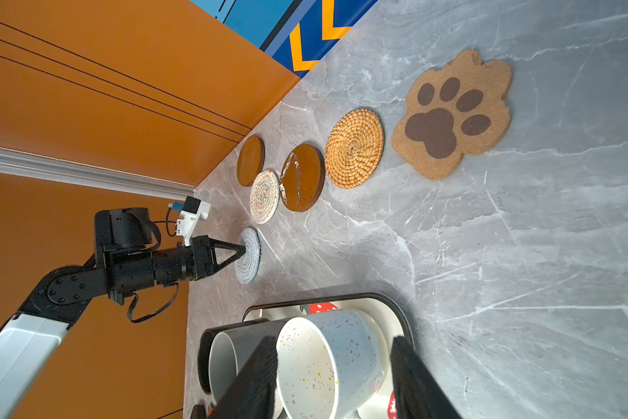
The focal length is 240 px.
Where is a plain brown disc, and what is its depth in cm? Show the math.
Pixel: (303, 173)
Endpoints: (300, 211), (305, 143)
Apparent size = √((305 - 300)² + (211 - 143)²) = 68 px
Physical size ≈ 10.8 cm
Depth = focal length × physical size / apparent size = 240 × 10.8 / 68 = 38.1 cm
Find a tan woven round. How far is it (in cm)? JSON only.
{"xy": [356, 139], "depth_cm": 34.3}
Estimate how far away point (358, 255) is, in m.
0.321
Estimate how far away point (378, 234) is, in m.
0.303
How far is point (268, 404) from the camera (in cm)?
8.3
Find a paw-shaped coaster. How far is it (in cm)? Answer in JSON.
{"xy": [457, 118], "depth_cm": 25.0}
